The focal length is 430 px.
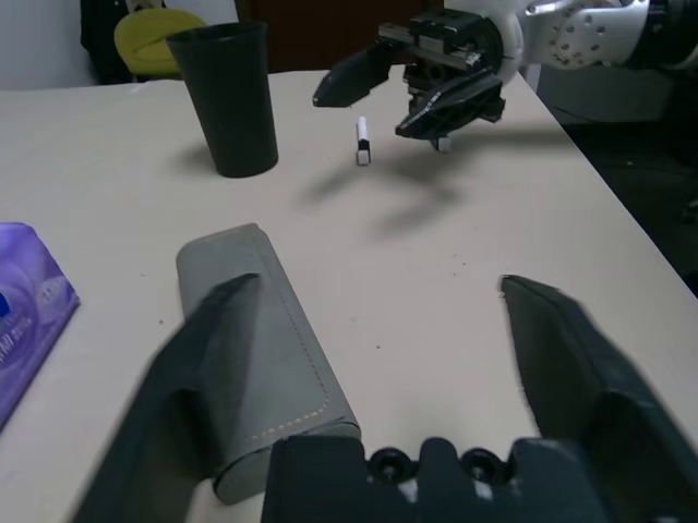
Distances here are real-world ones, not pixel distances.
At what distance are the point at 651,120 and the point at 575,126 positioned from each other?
0.33 metres

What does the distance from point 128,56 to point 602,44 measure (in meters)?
1.67

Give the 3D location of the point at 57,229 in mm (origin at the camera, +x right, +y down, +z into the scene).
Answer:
(-243, -24, 350)

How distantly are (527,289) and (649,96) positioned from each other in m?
2.33

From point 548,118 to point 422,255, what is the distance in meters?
0.27

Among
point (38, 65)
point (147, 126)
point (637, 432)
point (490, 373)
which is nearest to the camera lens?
point (637, 432)

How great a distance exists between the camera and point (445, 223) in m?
0.30

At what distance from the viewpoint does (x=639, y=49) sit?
313 millimetres

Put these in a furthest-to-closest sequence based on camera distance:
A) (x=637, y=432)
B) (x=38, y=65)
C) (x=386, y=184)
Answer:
1. (x=38, y=65)
2. (x=386, y=184)
3. (x=637, y=432)

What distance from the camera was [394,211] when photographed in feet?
1.06

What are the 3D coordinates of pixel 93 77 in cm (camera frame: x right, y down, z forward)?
(-121.5, -84.8, 199.8)

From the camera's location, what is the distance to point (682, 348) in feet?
0.65

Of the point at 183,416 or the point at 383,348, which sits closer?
the point at 183,416

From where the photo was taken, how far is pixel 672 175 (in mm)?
1728

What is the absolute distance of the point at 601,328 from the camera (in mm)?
214

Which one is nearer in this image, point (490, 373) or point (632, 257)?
point (490, 373)

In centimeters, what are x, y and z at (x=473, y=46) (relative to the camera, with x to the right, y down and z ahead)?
(7.9, -13.8, 27.7)

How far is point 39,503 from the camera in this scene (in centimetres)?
17.0

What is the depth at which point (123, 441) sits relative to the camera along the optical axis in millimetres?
67

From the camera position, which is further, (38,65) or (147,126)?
(38,65)

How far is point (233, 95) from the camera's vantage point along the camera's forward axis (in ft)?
1.14

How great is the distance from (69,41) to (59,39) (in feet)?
0.15

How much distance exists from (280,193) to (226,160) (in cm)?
6.6
